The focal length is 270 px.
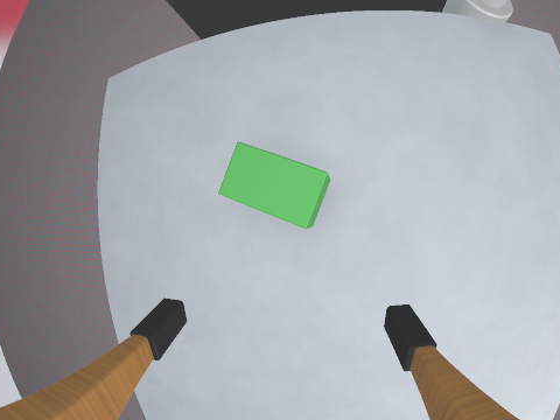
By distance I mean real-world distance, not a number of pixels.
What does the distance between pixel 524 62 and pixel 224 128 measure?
39.5cm

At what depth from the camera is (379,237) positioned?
0.248 meters

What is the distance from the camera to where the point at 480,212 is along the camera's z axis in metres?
0.222

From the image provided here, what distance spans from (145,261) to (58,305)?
1.811 meters

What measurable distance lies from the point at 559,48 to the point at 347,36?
153.6 cm

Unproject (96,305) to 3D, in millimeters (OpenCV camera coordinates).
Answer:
(-1064, 533, 1215)

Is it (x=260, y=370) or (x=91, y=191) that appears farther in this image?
(x=91, y=191)

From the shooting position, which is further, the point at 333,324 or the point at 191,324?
the point at 191,324

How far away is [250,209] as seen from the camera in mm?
280

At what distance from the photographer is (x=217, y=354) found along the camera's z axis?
0.953 ft

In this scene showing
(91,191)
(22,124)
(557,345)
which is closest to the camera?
(557,345)

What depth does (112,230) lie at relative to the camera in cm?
33.0

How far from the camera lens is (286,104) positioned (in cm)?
27.2

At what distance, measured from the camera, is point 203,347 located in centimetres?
29.5

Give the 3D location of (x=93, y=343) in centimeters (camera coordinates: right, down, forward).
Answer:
(-118.1, 81.6, 124.1)

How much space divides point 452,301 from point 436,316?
23 millimetres

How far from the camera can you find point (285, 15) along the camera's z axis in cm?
59.1
